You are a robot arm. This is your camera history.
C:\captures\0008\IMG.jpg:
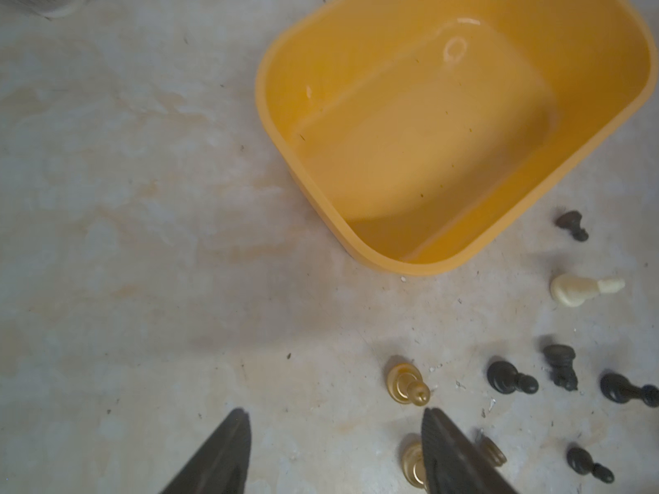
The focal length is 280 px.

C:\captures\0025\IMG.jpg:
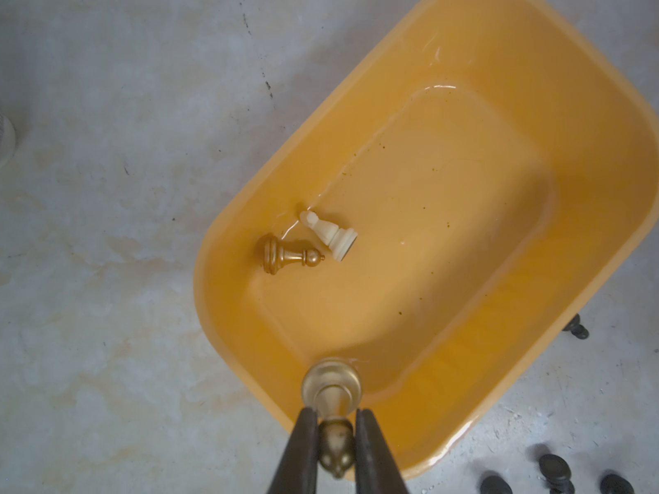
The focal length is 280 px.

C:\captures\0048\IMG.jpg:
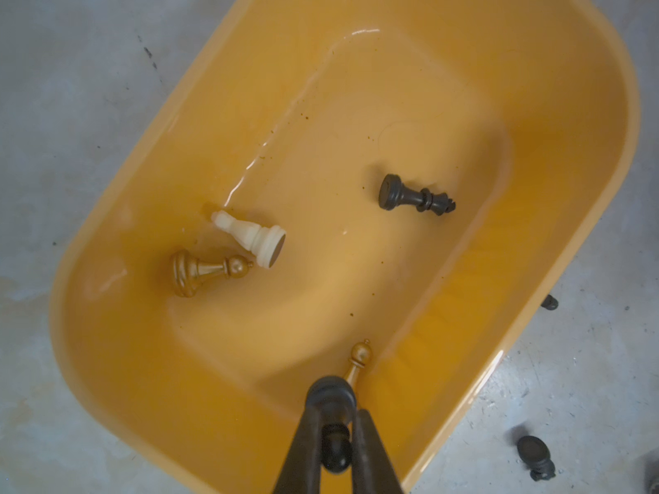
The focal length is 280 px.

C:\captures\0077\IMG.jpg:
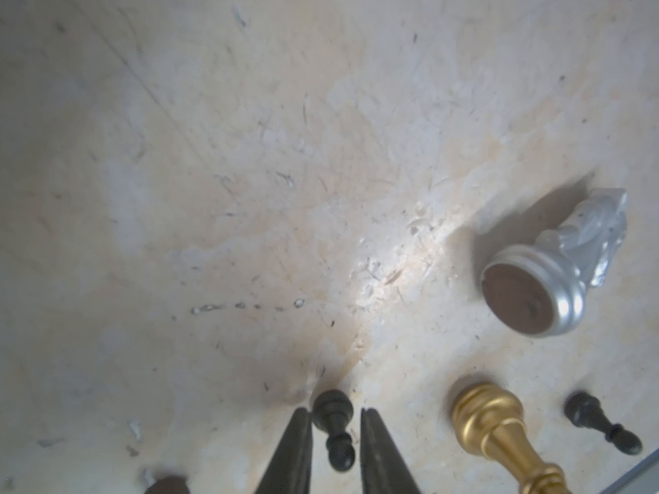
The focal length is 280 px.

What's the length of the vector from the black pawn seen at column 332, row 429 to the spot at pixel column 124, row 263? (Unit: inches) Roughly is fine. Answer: Roughly 3 inches in a straight line.
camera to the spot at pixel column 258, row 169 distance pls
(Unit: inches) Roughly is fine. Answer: That's 3 inches.
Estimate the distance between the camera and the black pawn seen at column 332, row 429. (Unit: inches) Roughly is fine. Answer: Around 4 inches.
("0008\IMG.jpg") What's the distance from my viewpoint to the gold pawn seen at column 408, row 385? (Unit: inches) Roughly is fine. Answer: Estimated at 7 inches.
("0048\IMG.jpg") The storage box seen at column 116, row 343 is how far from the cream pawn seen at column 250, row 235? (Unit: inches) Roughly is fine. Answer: roughly 3 inches
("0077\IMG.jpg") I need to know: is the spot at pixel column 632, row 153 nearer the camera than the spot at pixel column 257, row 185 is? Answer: nope
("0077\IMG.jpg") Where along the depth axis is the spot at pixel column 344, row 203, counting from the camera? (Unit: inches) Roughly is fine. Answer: It's 3 inches away.
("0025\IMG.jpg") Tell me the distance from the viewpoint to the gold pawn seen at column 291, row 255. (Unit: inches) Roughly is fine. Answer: It's 8 inches away.
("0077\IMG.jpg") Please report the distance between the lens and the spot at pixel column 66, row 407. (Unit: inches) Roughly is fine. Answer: The depth is 3 inches.
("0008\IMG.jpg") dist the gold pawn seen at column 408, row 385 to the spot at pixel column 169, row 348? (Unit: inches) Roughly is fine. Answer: About 6 inches.
